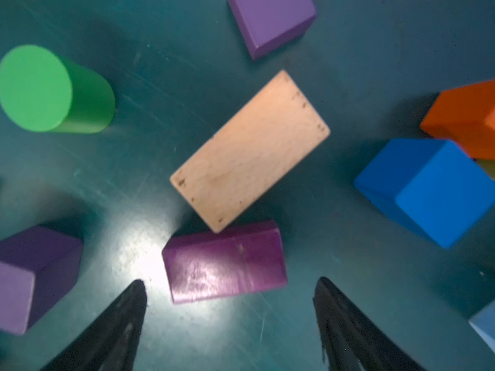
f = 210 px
Q1. Suppose the photo is turned upside down. Does the tan block at pixel [275, 130] end up nearer the top than the purple cube at pixel [22, 273]?
A1. no

Q2. Scanning the photo from right to left, which object comes up first: the purple cube at pixel [22, 273] or the stray purple brick at pixel [271, 21]?
A2. the stray purple brick

Q3. A mislabeled point sits on the tan block at pixel [275, 130] although it was supposed to mark the purple cube at pixel [22, 273]. Is the mistake an offset to the left or right?
A3. right

Q4. Reading the picture upward from its lower edge, which comes last, the tan block at pixel [275, 130] or the purple cube at pixel [22, 273]?
A4. the tan block

